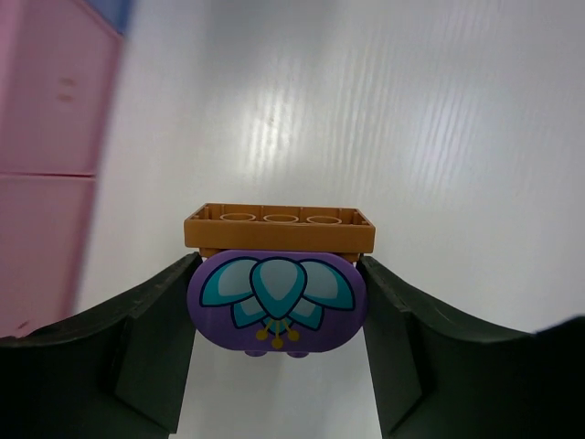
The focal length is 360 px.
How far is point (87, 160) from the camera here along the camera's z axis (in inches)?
7.11

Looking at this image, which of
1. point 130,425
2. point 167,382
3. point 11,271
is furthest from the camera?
point 11,271

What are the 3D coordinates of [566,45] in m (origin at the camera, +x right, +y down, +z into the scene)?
(0.148, -0.095, 0.194)

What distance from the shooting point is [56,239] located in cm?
17.0

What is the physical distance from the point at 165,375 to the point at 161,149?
12.3 cm

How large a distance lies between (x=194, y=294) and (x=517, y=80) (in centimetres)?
20.1

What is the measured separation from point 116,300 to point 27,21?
102 mm

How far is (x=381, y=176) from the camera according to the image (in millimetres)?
197

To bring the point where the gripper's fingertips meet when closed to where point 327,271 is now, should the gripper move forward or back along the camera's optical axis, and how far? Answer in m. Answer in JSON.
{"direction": "back", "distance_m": 0.029}

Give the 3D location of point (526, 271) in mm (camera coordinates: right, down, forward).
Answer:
(134, 30, 206)

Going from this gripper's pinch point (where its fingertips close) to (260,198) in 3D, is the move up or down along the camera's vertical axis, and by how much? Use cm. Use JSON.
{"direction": "up", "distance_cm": 3.0}

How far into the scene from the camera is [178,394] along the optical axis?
11.6 centimetres

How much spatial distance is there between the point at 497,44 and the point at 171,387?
224 mm

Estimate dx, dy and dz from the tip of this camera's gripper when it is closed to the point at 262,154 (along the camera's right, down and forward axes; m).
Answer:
(-0.011, -0.054, 0.043)

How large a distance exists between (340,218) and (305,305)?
40 millimetres

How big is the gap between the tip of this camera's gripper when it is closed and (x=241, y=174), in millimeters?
65

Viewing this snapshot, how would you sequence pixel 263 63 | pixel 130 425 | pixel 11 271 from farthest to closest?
pixel 263 63 → pixel 11 271 → pixel 130 425

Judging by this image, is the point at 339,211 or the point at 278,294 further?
the point at 339,211

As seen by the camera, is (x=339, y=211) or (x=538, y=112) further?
(x=538, y=112)

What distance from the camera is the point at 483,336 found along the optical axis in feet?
0.21

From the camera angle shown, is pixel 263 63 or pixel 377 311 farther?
pixel 263 63

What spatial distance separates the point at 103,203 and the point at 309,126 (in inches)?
4.62

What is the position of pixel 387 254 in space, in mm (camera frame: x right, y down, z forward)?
(51, 19, 201)

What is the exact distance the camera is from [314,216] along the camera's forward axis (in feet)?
0.47

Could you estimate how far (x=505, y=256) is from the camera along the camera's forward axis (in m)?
0.20

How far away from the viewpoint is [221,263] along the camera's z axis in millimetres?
119

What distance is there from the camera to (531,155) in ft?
0.66
